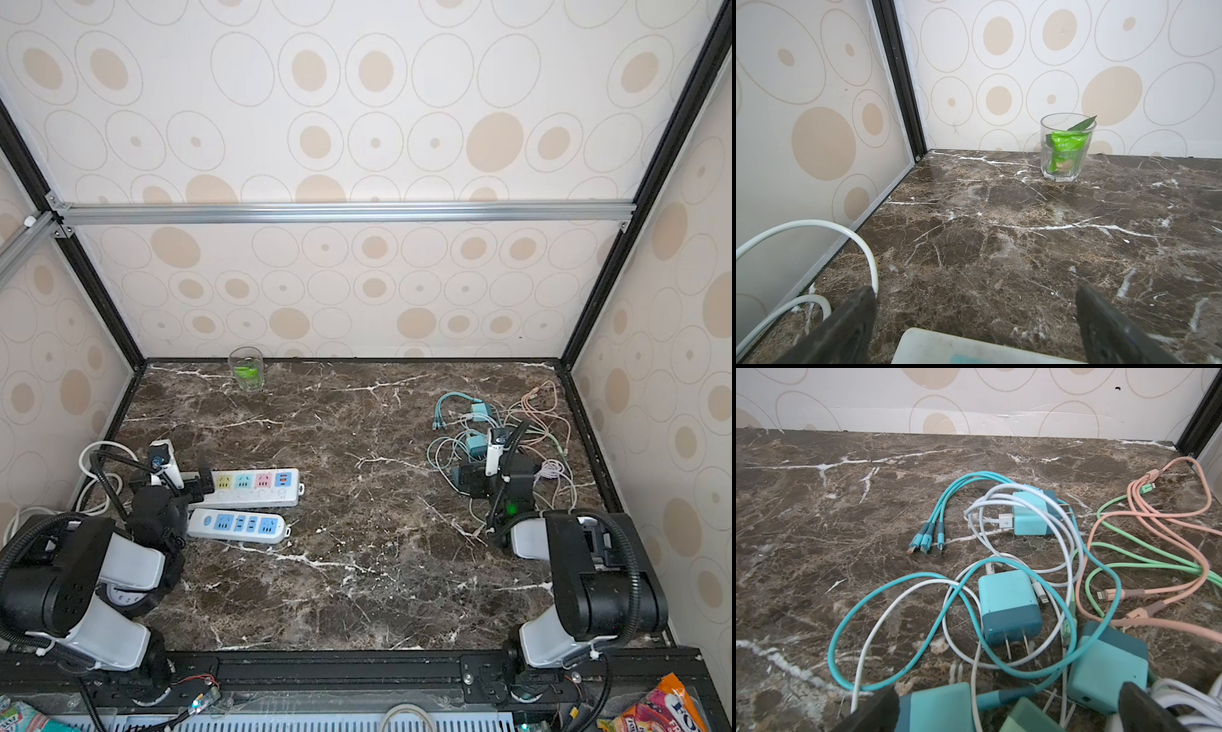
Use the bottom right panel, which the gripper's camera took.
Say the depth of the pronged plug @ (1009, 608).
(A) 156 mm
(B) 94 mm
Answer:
A
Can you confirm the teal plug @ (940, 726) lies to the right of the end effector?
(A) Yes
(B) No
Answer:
B
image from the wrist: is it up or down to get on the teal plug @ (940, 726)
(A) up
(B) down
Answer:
B
